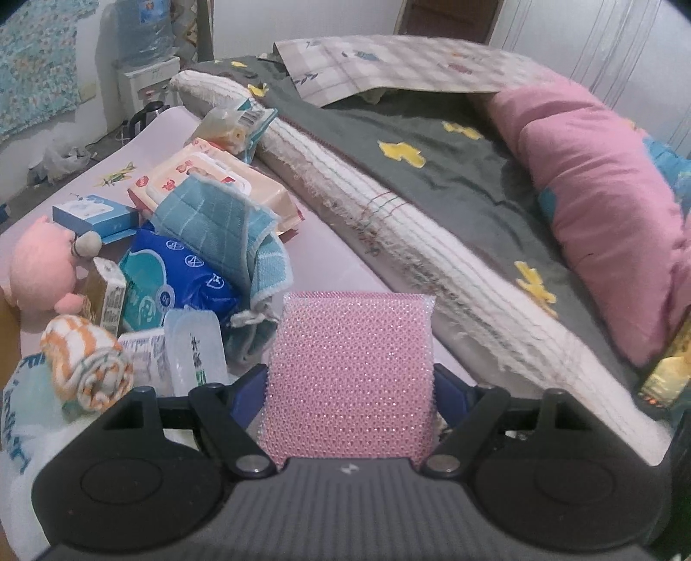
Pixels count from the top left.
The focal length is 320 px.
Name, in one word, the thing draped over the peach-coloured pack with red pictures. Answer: towel
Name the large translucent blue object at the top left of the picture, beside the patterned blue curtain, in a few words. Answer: water bottle
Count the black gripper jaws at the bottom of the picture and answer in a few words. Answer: two
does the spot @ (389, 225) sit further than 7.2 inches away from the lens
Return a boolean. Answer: True
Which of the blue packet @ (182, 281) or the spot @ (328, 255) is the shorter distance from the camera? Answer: Between the blue packet @ (182, 281) and the spot @ (328, 255), the one more in the foreground is the blue packet.
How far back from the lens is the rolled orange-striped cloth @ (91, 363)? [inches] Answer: The rolled orange-striped cloth @ (91, 363) is at a depth of 4.7 inches.
